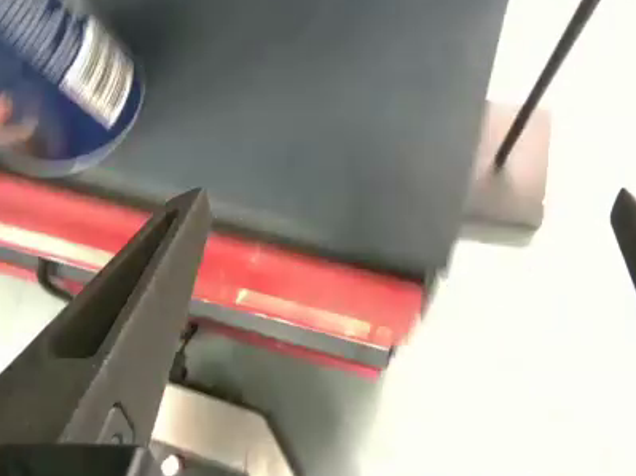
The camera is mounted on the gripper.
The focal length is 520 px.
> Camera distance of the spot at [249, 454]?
91.6 centimetres
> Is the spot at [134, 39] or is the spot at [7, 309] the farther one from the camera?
The spot at [7, 309]
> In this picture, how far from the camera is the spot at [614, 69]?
120.6 centimetres
